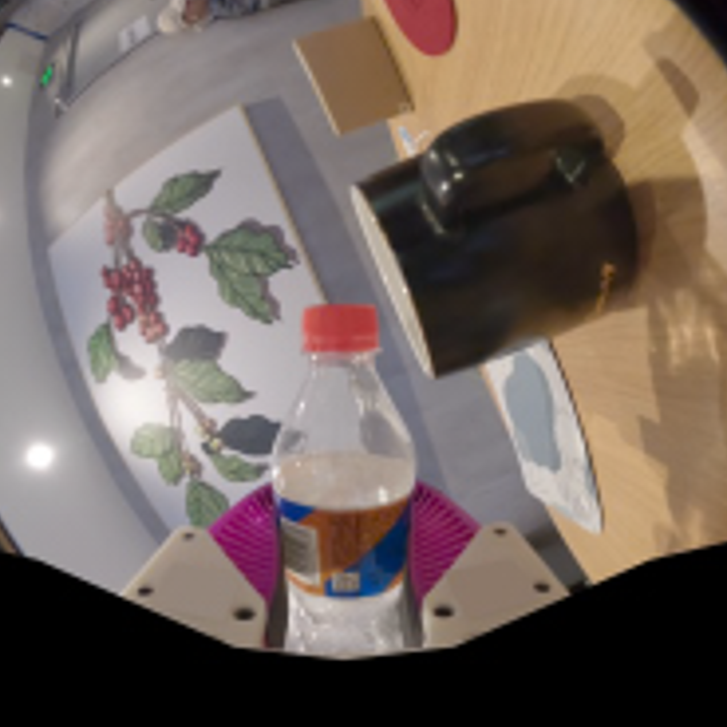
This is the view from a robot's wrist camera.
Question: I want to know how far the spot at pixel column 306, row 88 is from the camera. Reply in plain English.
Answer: Estimated at 1050 mm.

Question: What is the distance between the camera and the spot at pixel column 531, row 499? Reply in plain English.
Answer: 1422 mm.

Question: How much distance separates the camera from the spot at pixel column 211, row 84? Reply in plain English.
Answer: 1027 mm.

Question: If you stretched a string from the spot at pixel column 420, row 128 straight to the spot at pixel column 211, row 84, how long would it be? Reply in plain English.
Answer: roughly 1414 mm

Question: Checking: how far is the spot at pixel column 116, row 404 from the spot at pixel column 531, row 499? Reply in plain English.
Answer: Somewhere around 1981 mm.

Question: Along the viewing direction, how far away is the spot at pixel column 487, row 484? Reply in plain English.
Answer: 1394 mm or so.

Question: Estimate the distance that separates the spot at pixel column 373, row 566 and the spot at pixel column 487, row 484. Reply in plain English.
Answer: Close to 1465 mm.

